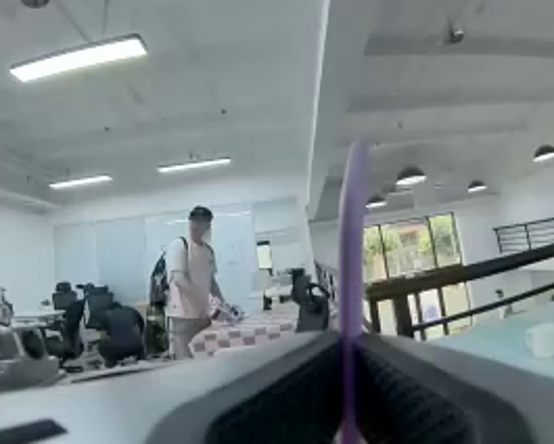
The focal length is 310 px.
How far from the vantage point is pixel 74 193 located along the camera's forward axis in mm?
6028

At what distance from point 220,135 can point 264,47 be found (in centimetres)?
234.5

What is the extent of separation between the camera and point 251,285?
5832 millimetres

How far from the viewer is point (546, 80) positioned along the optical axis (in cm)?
400.6

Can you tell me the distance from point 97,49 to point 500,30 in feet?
14.588

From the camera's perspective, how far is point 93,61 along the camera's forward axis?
6.857ft

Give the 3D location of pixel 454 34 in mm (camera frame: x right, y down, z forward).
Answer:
(1429, -1575, 2063)

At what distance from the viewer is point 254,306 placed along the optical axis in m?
5.770

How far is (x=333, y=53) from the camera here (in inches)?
53.41

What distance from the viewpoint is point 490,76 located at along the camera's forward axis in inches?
157.82

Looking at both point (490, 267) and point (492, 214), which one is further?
point (492, 214)

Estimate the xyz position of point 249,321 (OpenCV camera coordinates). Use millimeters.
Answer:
(-208, 715, 2311)

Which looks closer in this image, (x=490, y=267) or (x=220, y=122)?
(x=490, y=267)

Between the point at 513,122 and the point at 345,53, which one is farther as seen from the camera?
the point at 513,122

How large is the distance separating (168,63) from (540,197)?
25.578ft

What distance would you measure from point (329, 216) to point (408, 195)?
77.69 inches

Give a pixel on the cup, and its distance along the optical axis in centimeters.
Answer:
(544,334), 71.3 centimeters

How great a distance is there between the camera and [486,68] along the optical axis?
12.367ft

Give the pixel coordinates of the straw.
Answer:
(356, 256)
